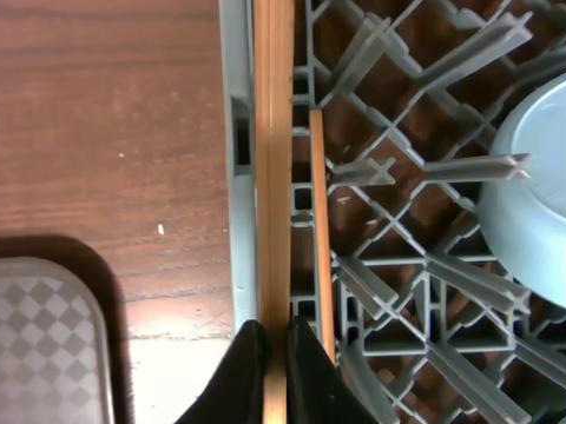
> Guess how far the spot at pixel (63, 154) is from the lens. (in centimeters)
I'd estimate 23.3 centimeters.
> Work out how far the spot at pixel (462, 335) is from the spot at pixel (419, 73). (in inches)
~6.3 inches
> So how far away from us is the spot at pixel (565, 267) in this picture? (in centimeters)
The depth is 16.2 centimeters.
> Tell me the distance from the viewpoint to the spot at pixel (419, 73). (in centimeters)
Its depth is about 22.3 centimeters.
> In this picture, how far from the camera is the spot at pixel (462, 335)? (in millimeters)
The spot at pixel (462, 335) sits about 238 millimeters away.
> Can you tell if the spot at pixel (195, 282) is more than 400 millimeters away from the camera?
no
